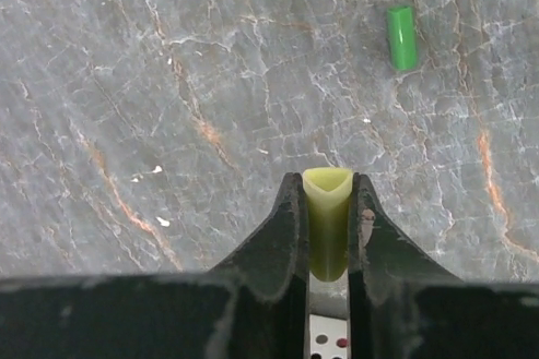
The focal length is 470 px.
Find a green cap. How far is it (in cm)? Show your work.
Location: (403, 52)
Opposite edges: (399, 6), (405, 70)
Size in the image = √((405 - 399)² + (70 - 6)²) = 64 px
True size ≈ 3.2 cm
Distance = focal length × true size / size in the image = 470 × 3.2 / 64 = 23.5 cm
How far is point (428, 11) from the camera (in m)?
0.23
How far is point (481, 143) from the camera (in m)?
0.26
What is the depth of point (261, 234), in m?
0.10
